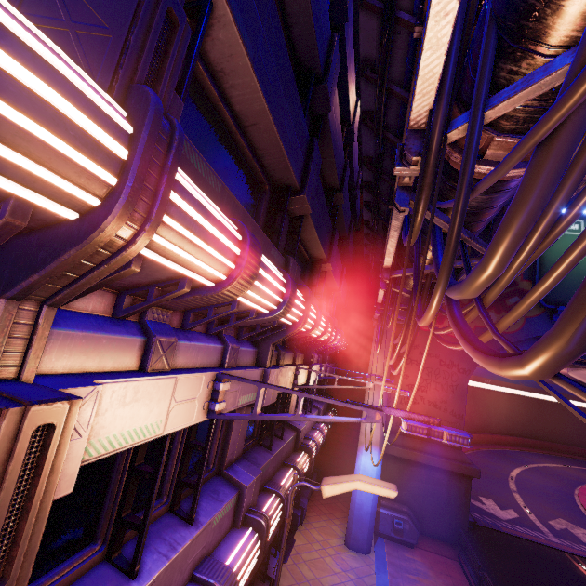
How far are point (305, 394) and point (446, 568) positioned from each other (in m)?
15.8

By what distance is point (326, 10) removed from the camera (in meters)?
6.86

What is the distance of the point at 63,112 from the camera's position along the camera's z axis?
134 cm

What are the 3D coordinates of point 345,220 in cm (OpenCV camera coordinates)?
(266, -364, 1513)

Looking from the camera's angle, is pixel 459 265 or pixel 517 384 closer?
pixel 459 265

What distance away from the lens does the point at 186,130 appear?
397cm

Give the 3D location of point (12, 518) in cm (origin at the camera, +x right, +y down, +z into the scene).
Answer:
(-145, 117, 153)

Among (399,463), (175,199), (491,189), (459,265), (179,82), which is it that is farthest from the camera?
(399,463)

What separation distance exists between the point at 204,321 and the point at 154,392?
115 cm

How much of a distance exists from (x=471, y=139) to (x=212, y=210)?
2355 mm

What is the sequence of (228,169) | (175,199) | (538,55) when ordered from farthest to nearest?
(228,169), (538,55), (175,199)

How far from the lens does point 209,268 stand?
109 inches

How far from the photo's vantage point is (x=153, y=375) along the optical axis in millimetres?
2997

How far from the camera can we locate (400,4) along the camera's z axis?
591cm

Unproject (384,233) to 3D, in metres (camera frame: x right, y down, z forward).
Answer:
(4.44, -2.90, 14.47)

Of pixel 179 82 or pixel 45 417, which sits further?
pixel 179 82

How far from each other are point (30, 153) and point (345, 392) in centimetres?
2089

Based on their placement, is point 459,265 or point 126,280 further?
point 459,265

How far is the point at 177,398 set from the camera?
337 centimetres

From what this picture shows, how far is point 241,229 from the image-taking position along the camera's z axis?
3.21 meters

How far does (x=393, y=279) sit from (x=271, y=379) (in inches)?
209

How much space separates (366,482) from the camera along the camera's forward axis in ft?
17.5

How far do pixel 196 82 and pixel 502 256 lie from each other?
425cm
